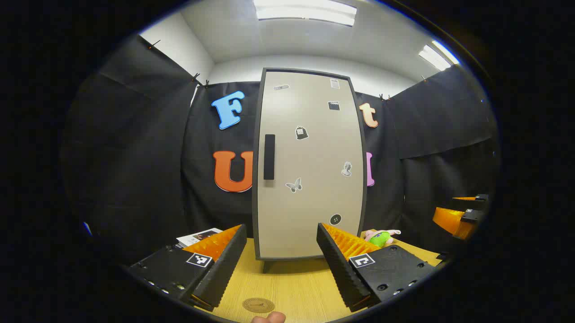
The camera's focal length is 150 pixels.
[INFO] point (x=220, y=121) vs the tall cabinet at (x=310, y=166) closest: tall cabinet at (x=310, y=166)
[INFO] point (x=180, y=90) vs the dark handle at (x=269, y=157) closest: dark handle at (x=269, y=157)
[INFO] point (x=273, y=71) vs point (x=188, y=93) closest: point (x=273, y=71)
